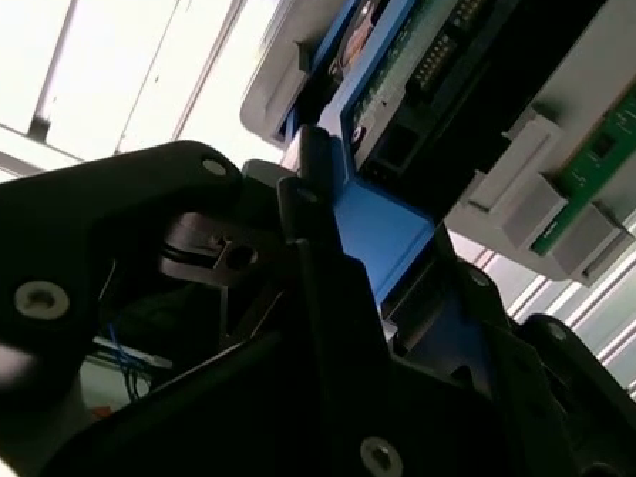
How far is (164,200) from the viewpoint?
95mm

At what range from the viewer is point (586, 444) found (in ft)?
0.326

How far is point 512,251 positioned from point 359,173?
21.3 centimetres

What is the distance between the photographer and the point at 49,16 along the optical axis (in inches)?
9.51

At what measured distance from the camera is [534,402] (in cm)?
8.5

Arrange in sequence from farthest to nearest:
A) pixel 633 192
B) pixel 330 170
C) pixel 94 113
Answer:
1. pixel 633 192
2. pixel 94 113
3. pixel 330 170

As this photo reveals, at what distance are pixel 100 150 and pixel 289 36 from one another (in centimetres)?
11.0

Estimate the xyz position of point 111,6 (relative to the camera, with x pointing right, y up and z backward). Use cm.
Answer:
(-8.9, 10.0, -24.0)

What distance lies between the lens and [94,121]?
0.881 feet

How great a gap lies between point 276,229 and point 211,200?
0.048 ft

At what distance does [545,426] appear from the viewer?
8.2cm

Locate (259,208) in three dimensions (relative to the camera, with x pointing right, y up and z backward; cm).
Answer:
(-1.2, 0.6, -11.4)

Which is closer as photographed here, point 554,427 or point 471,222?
point 554,427

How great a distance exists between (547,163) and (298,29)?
0.139 meters

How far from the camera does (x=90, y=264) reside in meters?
0.075

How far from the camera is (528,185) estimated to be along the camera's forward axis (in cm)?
28.2

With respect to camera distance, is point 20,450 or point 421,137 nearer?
point 20,450

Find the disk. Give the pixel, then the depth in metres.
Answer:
(448, 16), 0.109 metres
